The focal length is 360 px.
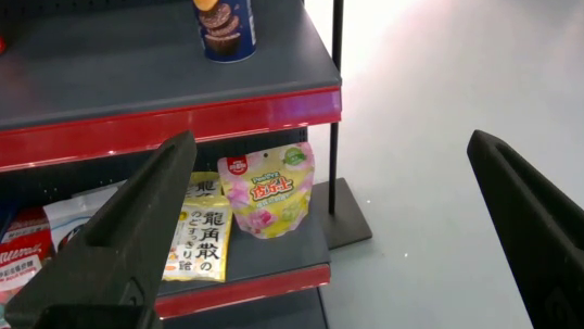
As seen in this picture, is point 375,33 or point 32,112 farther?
point 375,33

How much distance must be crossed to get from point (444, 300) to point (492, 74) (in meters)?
1.47

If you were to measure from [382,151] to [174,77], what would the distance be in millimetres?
1398

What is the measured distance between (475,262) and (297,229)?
2.874 feet

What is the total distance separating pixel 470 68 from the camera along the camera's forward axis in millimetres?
2110

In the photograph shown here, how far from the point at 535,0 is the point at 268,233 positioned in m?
3.08

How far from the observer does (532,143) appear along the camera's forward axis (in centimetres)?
170.3

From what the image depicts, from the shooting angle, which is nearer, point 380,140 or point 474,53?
point 380,140

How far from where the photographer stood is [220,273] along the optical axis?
70.1 cm

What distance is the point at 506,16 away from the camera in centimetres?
251.0

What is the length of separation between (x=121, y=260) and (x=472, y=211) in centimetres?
160.0

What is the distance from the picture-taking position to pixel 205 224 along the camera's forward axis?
0.77 meters

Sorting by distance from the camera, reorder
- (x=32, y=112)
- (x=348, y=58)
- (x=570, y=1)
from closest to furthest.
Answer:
(x=32, y=112) → (x=348, y=58) → (x=570, y=1)

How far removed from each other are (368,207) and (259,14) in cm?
109.8

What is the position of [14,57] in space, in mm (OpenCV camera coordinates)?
(-363, -141, 473)

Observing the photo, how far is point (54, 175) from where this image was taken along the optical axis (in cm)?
81.4

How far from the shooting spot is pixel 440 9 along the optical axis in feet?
8.48

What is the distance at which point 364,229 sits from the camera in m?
1.37

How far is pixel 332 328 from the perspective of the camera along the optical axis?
1.18m

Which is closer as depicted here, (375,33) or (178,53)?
(178,53)

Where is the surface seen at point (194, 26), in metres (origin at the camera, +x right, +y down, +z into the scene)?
(-0.142, -0.202, 0.520)

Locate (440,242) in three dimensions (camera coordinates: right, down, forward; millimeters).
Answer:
(578, 305, 1372)

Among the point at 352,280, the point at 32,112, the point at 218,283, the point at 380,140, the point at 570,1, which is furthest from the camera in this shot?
the point at 570,1
